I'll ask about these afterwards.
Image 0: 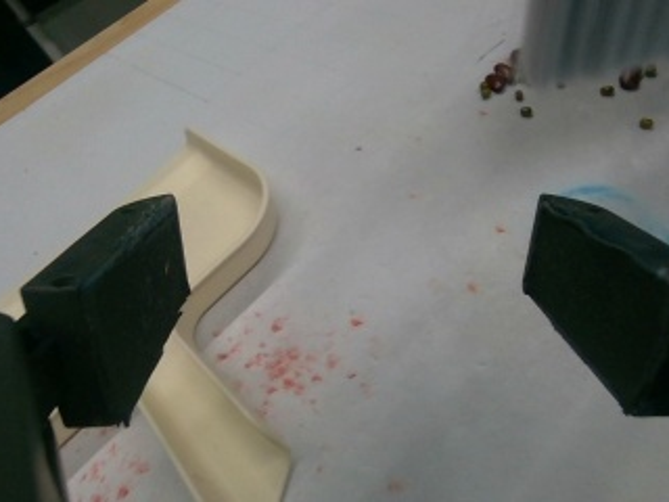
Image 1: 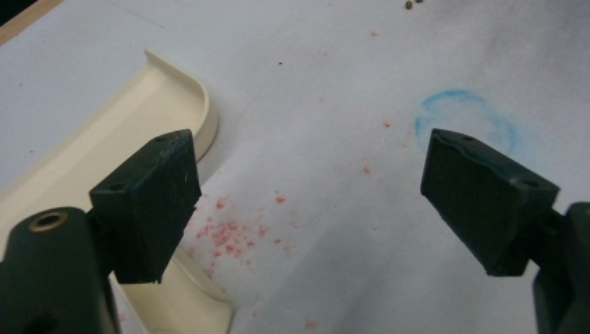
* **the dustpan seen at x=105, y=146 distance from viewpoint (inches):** 8
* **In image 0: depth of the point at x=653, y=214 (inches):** 7
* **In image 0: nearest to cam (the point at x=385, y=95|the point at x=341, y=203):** point at x=341, y=203
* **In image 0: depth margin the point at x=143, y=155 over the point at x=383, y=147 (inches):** 2
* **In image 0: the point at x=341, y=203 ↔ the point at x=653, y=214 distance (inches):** 5
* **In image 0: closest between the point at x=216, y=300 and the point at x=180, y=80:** point at x=216, y=300
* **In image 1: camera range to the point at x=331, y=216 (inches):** 6
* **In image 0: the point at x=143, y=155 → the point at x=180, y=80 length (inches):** 3
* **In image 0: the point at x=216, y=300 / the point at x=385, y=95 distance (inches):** 6
